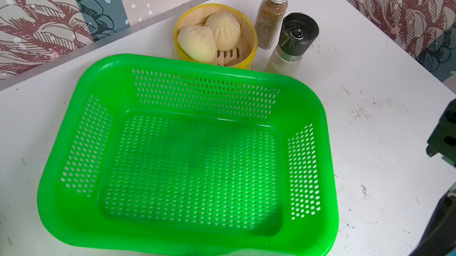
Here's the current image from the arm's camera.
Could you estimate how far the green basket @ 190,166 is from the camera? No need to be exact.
423 mm

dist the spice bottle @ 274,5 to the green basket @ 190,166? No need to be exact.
330 mm

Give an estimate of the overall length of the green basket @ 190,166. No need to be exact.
374 mm

